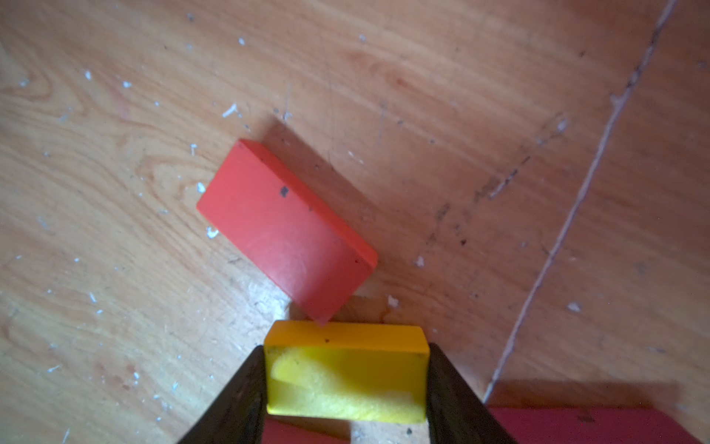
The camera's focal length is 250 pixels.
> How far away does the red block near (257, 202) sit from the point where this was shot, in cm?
8.8
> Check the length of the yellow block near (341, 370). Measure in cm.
5.4
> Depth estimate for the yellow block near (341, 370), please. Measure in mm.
83
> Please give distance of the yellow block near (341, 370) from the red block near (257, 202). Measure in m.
0.061
